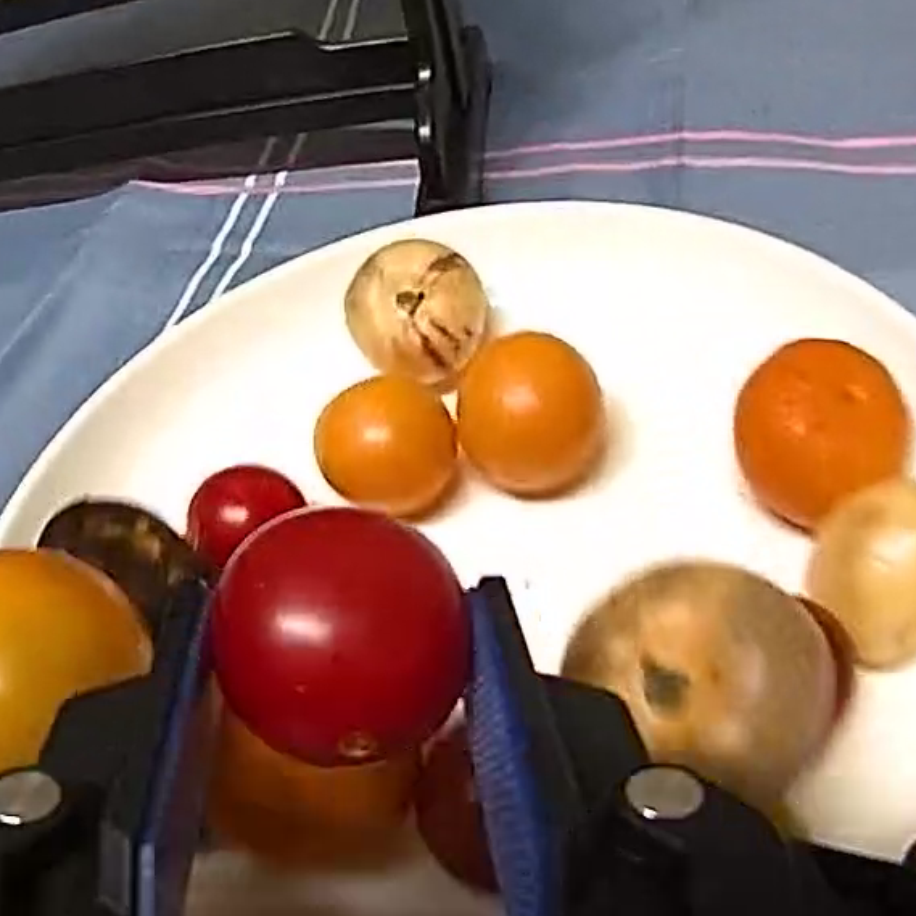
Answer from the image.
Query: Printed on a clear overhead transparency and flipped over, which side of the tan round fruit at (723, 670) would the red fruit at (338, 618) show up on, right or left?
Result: right
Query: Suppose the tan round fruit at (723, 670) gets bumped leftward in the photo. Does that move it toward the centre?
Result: yes
